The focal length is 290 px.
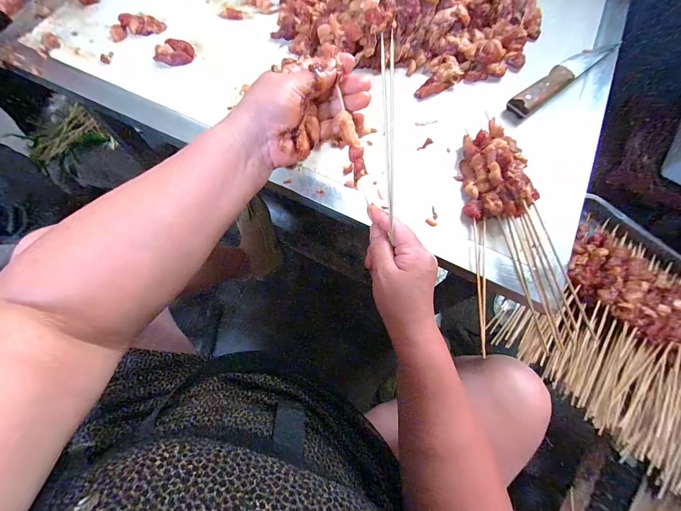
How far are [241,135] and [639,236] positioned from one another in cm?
65.3

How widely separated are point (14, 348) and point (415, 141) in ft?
1.390

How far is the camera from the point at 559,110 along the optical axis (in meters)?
0.440

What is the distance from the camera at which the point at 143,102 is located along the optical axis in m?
0.443

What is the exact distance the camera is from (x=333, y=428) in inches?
13.98

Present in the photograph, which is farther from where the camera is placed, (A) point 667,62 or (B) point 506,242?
(A) point 667,62

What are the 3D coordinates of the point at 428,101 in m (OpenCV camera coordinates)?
(0.126, -0.222, 0.419)

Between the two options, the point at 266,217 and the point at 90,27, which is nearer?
the point at 90,27

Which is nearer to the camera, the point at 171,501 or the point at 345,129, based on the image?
the point at 171,501

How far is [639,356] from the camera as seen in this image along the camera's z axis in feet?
1.449

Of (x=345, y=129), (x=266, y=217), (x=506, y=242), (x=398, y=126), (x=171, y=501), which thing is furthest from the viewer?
(x=266, y=217)

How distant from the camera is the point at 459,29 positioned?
1.406ft

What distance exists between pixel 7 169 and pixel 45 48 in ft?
0.628

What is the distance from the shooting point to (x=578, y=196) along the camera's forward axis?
37.9 centimetres

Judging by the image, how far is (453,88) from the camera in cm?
43.7

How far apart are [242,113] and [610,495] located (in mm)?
786

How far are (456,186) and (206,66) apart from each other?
412 mm

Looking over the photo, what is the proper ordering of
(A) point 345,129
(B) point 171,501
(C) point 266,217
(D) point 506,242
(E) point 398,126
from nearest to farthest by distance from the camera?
(B) point 171,501
(A) point 345,129
(D) point 506,242
(E) point 398,126
(C) point 266,217

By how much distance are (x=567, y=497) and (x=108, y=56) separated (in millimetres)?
1002

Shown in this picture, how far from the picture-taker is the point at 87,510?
0.536ft

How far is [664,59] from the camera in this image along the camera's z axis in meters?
0.751

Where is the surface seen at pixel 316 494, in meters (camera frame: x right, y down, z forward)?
(-0.018, 0.179, 0.219)

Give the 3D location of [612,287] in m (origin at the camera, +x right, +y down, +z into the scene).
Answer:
(0.433, 0.051, 0.464)
